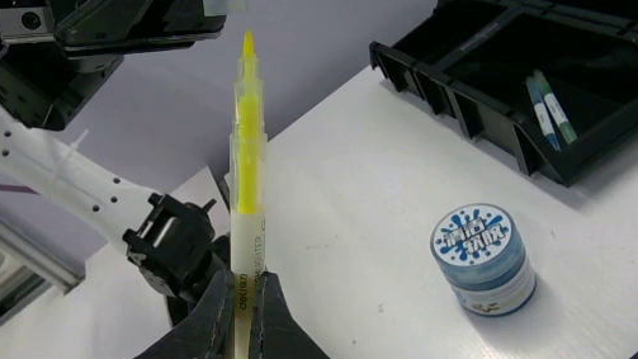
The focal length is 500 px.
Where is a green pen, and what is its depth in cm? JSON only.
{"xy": [548, 94], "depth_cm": 50.4}
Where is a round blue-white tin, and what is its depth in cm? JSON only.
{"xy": [477, 246], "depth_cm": 36.9}
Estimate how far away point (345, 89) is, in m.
0.75
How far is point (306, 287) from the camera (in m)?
0.54
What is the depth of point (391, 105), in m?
0.66
